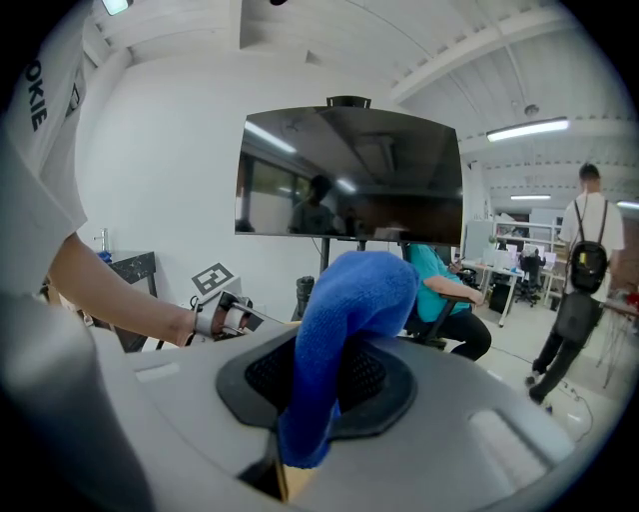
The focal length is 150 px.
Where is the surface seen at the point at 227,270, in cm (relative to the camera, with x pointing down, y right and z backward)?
(2.8, -14.0, -20.3)

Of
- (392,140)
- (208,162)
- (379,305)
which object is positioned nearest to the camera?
(379,305)

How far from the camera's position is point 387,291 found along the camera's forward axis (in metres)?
0.082

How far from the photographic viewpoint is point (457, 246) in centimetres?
64.7

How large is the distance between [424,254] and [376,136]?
0.779m

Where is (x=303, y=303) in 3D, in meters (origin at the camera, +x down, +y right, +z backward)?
(0.238, -0.079, -0.665)

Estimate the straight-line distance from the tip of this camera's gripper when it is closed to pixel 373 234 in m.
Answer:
0.650

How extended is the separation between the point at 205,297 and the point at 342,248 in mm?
1141

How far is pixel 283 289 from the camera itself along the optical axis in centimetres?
111.6

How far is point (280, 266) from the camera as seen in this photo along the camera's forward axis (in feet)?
3.575

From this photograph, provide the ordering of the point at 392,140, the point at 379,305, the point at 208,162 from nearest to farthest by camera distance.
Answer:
the point at 379,305
the point at 392,140
the point at 208,162

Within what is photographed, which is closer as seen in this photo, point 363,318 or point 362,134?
point 363,318

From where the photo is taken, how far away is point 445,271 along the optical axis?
2.865 ft

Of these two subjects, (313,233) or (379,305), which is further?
(313,233)

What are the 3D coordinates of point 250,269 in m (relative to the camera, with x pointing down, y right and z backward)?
(0.135, -0.531, -1.071)

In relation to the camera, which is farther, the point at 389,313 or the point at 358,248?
the point at 358,248

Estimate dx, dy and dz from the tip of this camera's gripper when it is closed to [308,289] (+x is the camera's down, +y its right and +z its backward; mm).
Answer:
(116, -48, -550)

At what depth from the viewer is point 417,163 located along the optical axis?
2.008 ft

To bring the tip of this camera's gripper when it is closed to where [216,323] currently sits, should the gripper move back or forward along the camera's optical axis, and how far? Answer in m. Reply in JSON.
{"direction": "forward", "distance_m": 0.050}

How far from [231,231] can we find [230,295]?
3.391 feet

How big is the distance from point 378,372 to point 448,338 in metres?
1.252

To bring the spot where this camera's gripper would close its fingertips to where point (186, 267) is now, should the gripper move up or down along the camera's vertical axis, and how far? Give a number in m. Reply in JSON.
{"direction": "down", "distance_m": 0.072}

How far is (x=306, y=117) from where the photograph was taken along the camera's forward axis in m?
0.621

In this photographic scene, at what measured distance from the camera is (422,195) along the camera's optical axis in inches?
24.98

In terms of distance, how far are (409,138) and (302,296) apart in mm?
953

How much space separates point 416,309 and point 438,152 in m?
1.033

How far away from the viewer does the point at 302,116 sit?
24.45 inches
